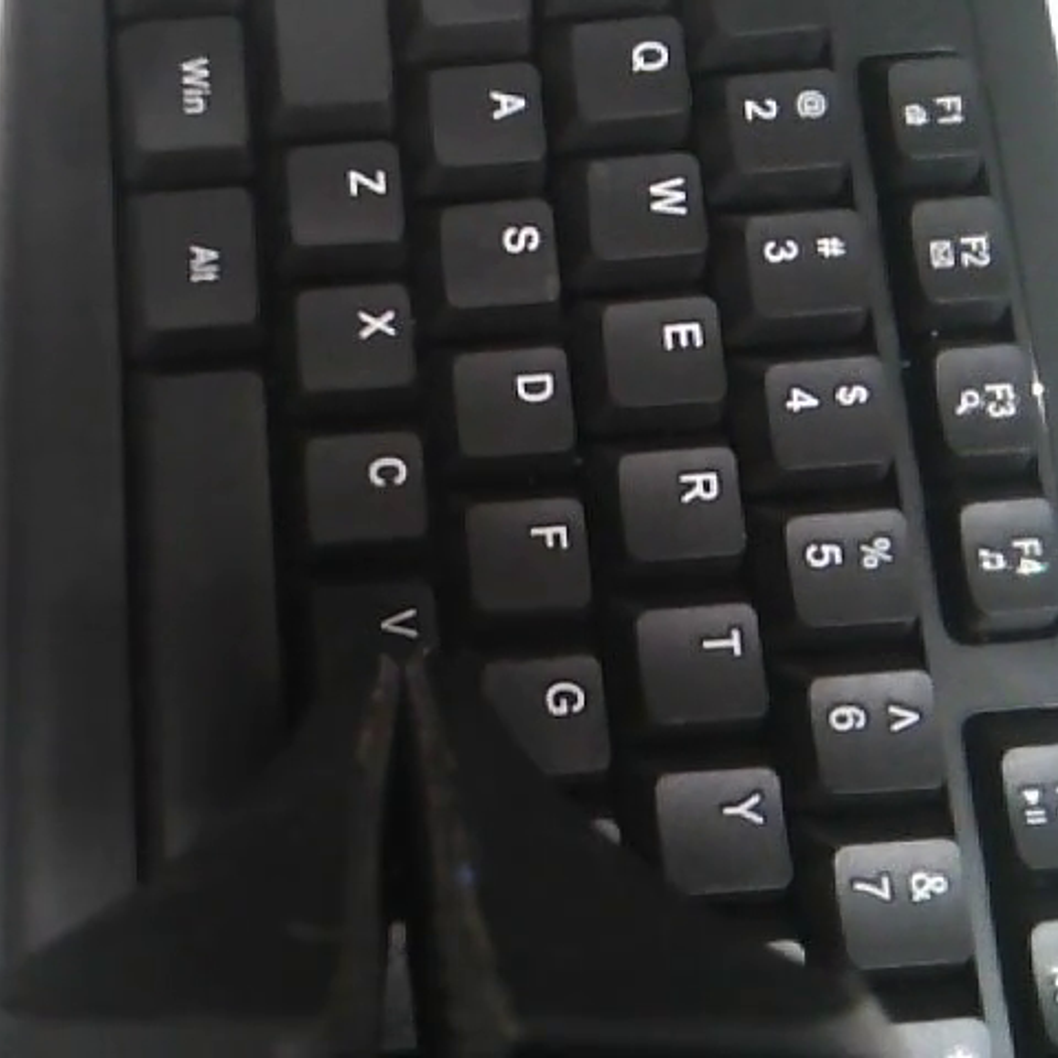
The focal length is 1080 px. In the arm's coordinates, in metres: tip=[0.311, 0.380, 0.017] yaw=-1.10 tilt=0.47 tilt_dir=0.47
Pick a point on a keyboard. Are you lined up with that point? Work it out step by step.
Keyboard: pixel (616, 353)
Spot straight below the gripper: (398, 779)
Error right in the picture ≈ 0.026 m
Error up in the picture ≈ 0.052 m
Picture right, in the arm's axes = (cos(yaw), sin(yaw)) = (cos(-1.10), sin(-1.10)) = (0.454, -0.891)
Picture up, in the arm's axes = (-sin(yaw), cos(yaw)) = (0.891, 0.454)
Move = error right * picture right + error up * picture up = 0.026 * (0.454, -0.891) + 0.052 * (0.891, 0.454) = (0.058, 0.000) m
Target = tip + move = (0.311, 0.380) + (0.058, 0.000) = (0.369, 0.380) m
Length of the move = sqrt(0.058^2 + 0.000^2) = 0.058 m
Lined up (within 0.02 m)? 0.058 >= 0.02, so no
